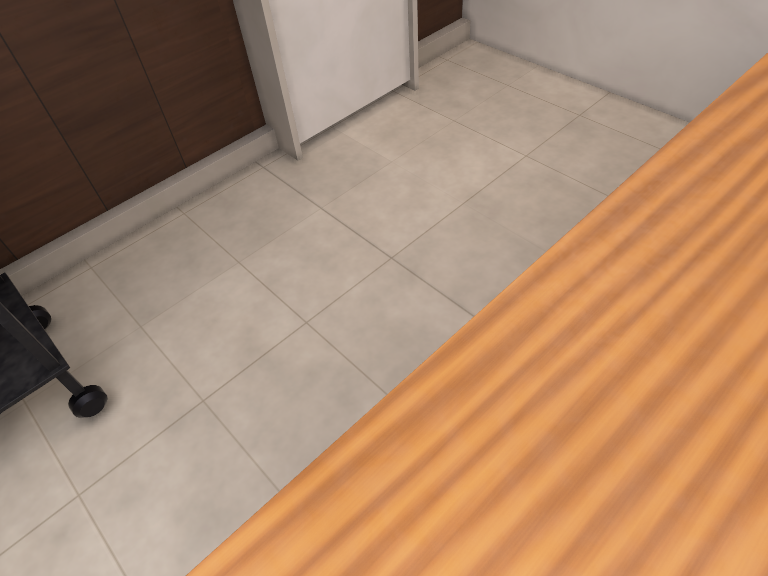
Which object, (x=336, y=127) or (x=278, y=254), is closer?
(x=278, y=254)

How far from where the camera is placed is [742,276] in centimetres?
85.9

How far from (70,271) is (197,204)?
1.758 ft

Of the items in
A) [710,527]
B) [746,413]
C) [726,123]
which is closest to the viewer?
[710,527]

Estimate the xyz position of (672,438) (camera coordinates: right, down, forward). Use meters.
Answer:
(0.372, 0.194, 0.699)

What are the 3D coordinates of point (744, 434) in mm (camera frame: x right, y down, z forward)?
(462, 188, 696)

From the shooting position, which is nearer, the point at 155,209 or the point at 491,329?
the point at 491,329

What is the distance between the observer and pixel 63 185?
193.0 cm

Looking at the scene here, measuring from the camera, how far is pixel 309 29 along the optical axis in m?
2.10

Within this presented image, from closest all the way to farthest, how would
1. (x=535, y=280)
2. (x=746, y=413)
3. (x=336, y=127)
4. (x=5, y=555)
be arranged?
(x=746, y=413)
(x=535, y=280)
(x=5, y=555)
(x=336, y=127)

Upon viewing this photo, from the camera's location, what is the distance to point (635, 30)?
7.600ft

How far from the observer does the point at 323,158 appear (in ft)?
7.82

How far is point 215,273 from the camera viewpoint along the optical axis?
198.3 cm

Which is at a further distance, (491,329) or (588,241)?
(588,241)

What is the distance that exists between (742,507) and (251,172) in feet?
6.97

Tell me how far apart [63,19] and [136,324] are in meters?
0.98

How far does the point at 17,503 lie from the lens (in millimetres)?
1480

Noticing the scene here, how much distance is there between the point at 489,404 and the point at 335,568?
286 mm

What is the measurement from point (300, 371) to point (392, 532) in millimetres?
1076

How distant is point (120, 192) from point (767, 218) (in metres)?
2.06

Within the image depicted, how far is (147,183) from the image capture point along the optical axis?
84.87 inches

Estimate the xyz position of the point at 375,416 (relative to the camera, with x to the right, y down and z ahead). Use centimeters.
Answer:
(-1.2, 17.7, 74.6)

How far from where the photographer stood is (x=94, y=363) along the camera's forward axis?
1.76 meters
